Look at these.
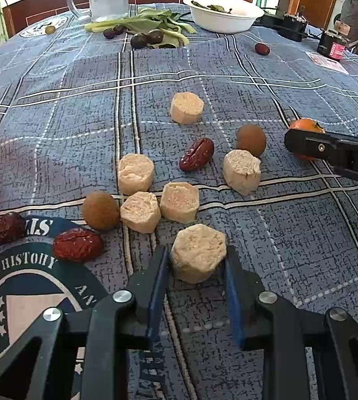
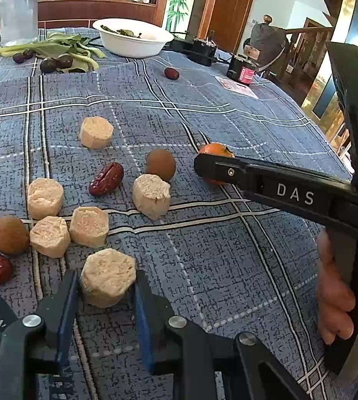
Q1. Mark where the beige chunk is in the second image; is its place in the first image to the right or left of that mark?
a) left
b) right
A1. b

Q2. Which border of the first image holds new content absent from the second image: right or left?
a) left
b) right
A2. a

